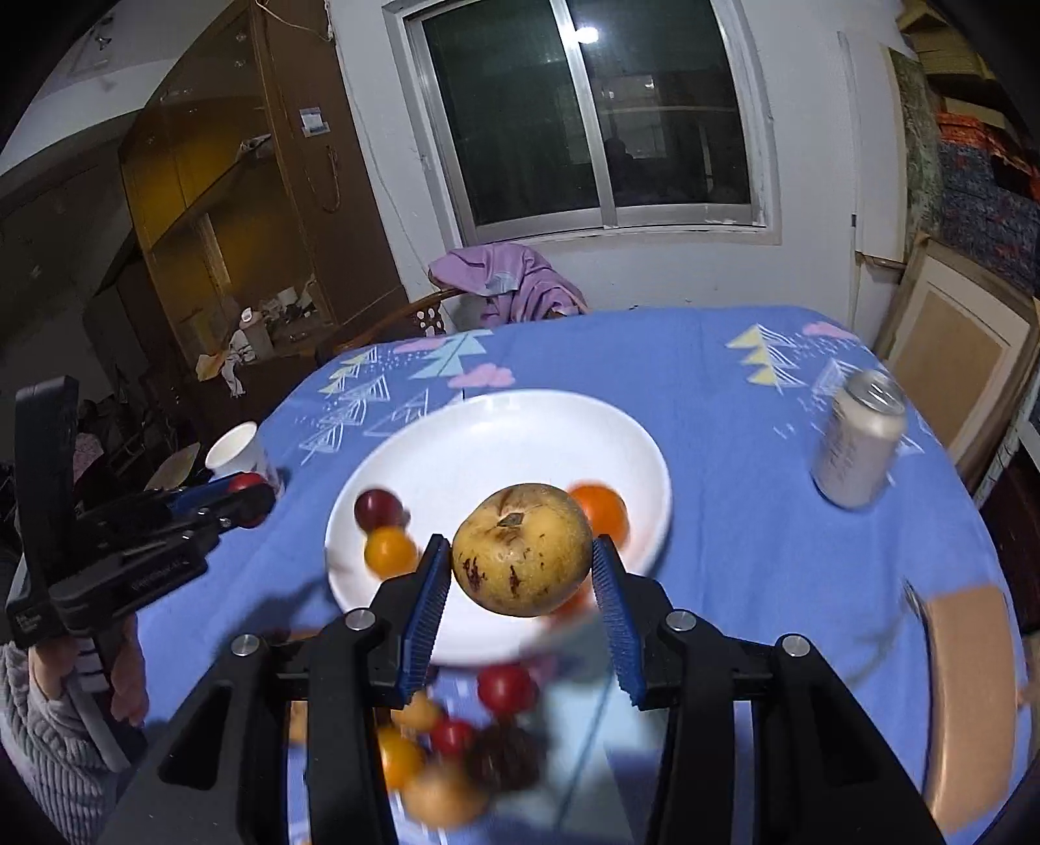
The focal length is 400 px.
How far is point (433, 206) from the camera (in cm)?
121.4
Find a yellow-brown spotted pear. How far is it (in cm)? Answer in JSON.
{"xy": [522, 550], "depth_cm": 11.0}
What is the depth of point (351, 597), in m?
0.232
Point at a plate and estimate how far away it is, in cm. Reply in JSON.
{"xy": [507, 429], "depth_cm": 36.7}
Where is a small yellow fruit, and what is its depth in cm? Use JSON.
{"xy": [389, 550], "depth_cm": 24.6}
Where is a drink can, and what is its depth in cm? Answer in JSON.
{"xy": [858, 449], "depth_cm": 19.5}
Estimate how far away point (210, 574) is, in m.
0.305
